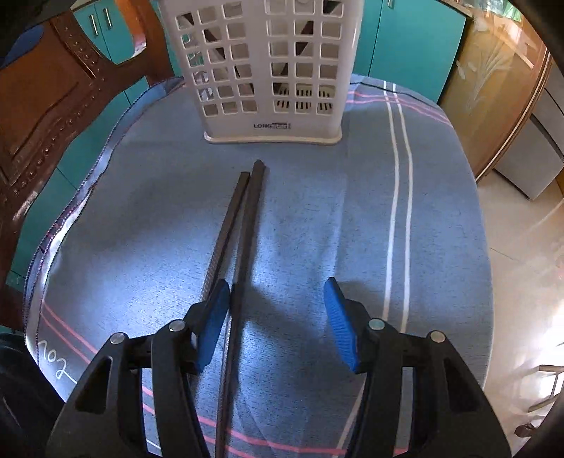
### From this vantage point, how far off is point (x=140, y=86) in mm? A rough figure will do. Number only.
208

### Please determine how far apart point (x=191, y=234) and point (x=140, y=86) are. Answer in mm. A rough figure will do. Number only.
249

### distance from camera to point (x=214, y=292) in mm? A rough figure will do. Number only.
104

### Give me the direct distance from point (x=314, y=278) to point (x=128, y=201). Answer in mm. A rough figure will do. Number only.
167

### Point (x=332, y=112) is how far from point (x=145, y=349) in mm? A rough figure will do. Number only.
195

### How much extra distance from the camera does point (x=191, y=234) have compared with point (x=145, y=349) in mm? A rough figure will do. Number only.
83

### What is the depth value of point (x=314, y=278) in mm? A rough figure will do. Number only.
128

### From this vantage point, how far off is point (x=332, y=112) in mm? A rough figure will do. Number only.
156

